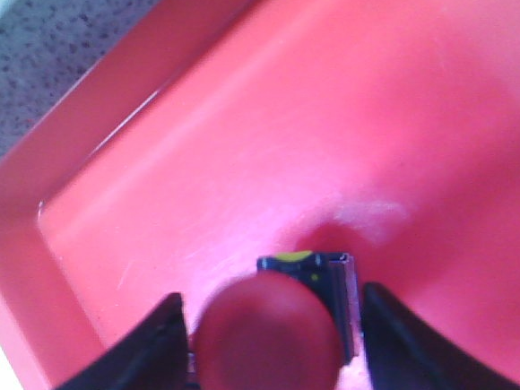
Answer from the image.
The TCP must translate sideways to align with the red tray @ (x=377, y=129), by 39 mm right.
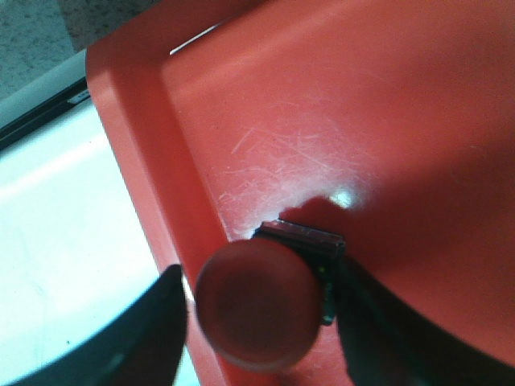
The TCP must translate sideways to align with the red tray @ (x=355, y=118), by 41 mm right.
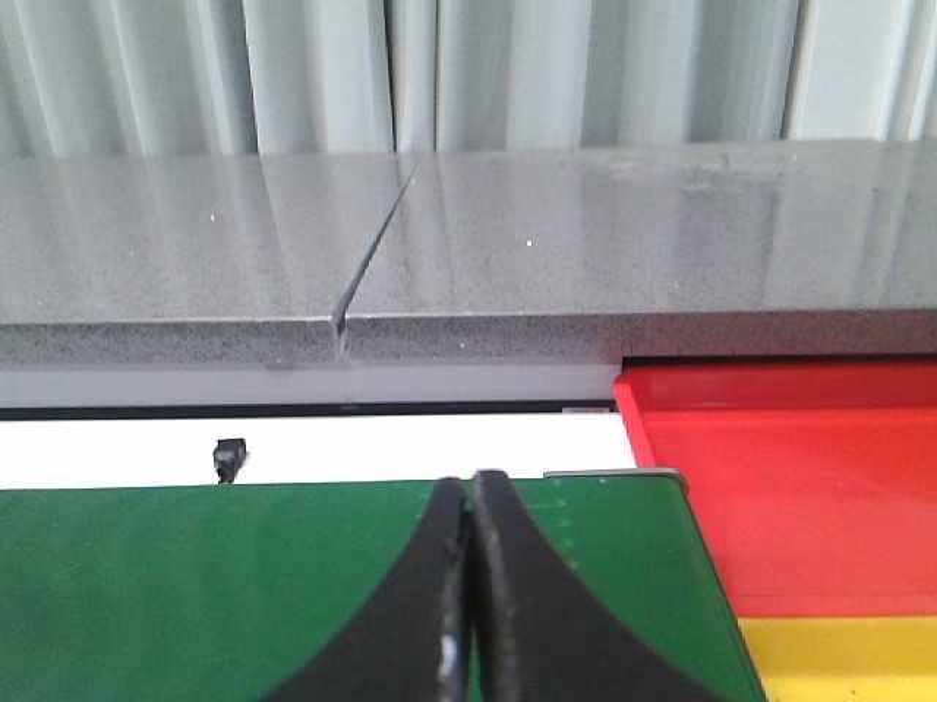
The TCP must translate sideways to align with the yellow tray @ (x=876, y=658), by 201 mm right.
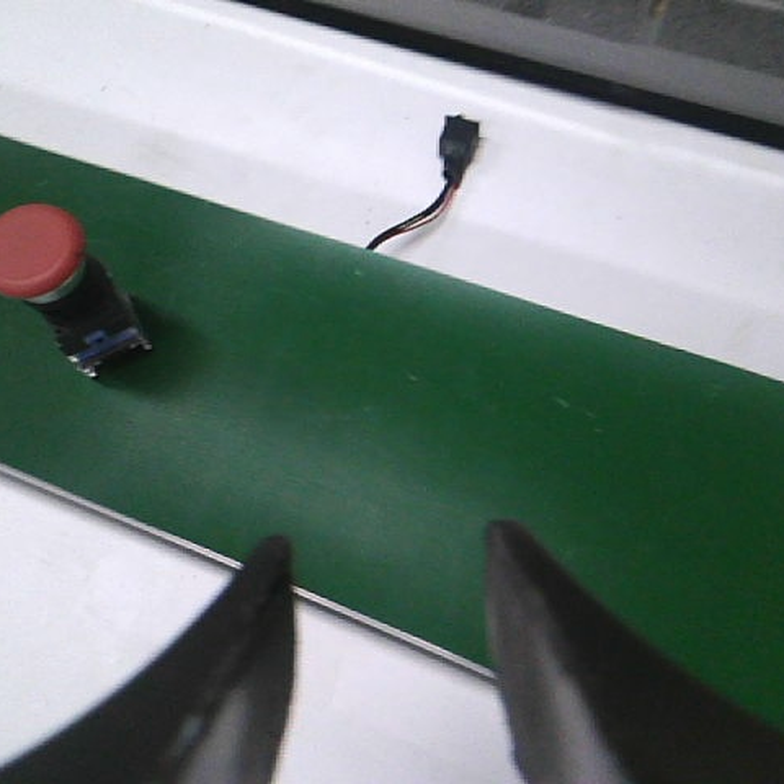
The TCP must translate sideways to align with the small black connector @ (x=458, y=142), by 36 mm right.
